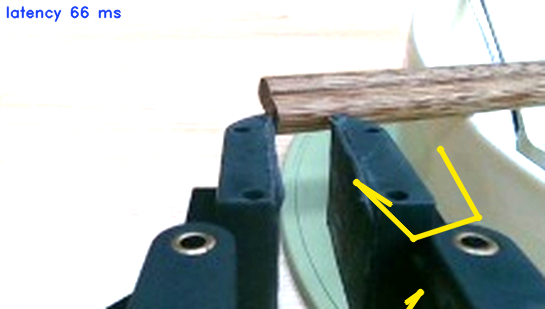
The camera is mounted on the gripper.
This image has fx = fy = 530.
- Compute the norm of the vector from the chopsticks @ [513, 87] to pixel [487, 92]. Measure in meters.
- 0.008 meters
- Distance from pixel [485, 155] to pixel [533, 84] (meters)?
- 0.020 meters
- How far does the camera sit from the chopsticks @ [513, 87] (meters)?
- 0.118 meters
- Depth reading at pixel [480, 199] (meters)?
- 0.131 meters
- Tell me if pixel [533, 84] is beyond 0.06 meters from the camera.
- yes
